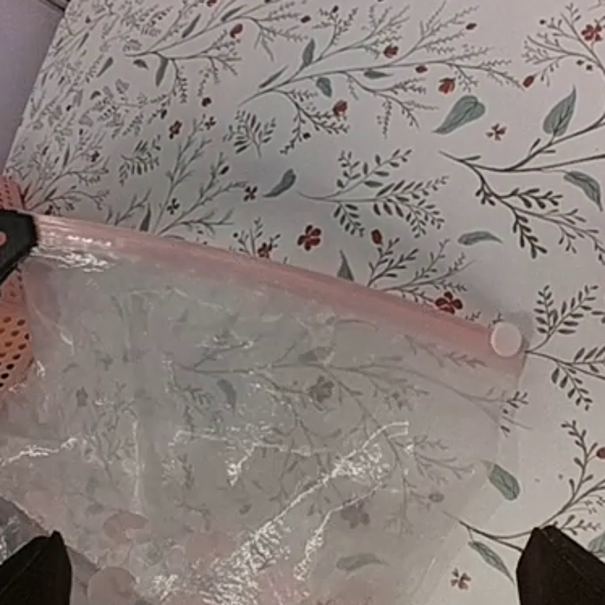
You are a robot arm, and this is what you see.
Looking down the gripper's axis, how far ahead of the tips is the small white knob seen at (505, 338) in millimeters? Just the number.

154

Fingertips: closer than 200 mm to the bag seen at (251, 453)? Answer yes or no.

No.

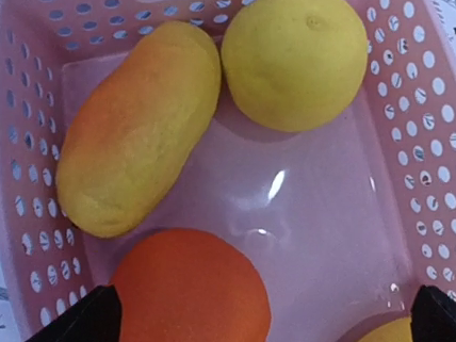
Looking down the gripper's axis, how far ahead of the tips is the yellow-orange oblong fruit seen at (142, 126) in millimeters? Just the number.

69

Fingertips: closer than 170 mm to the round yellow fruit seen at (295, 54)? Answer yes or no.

Yes.

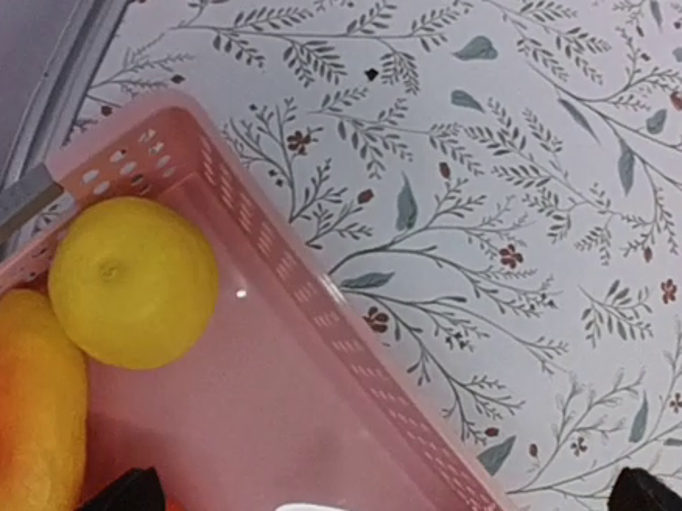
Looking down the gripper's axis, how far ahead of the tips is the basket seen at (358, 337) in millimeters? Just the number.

101

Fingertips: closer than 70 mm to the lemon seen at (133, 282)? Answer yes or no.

No.

